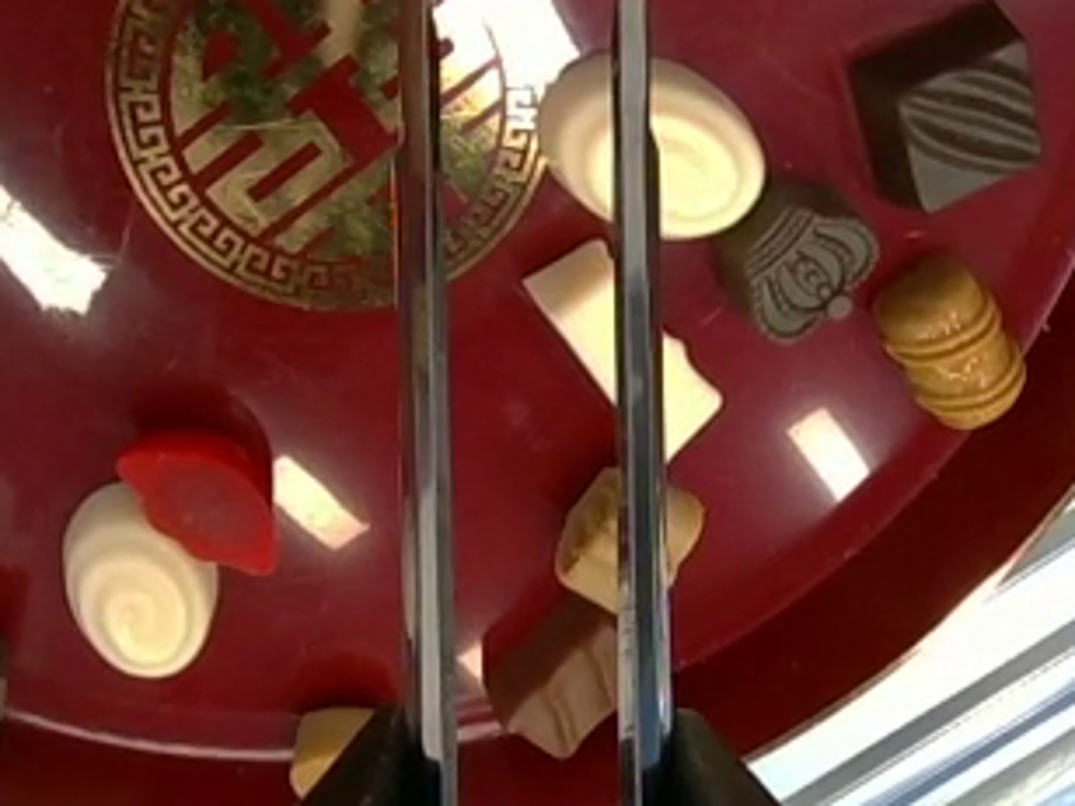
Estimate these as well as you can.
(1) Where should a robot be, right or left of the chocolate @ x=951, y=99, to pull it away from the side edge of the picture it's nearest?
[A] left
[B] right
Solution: A
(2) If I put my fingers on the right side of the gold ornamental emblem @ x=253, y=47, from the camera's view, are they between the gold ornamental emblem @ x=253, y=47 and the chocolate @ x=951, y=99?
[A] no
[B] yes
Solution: B
